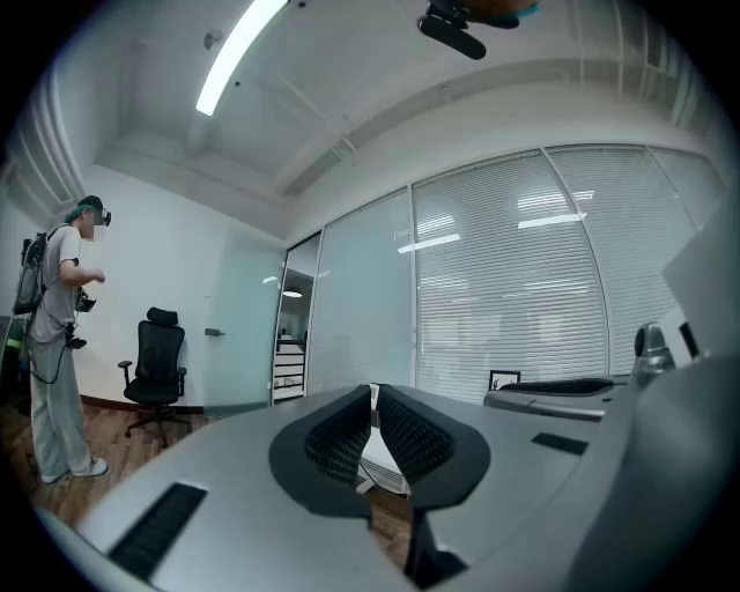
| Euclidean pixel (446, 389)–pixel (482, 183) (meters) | 1.358 |
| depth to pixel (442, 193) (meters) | 1.140 |
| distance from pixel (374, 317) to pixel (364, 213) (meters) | 1.004 |
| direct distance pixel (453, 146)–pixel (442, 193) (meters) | 0.512 |
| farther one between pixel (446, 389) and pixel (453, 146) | pixel (453, 146) |
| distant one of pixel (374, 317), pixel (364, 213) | pixel (364, 213) |
